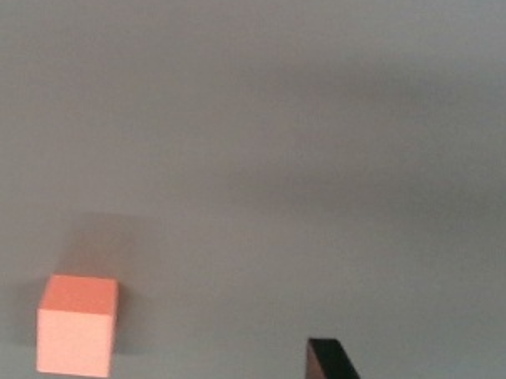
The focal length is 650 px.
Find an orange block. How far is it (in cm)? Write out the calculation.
Pixel: (79, 324)
Opposite edges: (72, 374), (80, 276)
Size in pixels = sqrt((80 - 72)**2 + (374 - 276)**2) = 98 px
Actual size ~ 8.3 cm
Depth = focal length * actual size / size in pixels = 650 * 8.3 / 98 = 55.1 cm
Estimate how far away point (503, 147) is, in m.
0.550
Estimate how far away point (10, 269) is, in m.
0.594
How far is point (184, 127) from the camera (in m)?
0.550
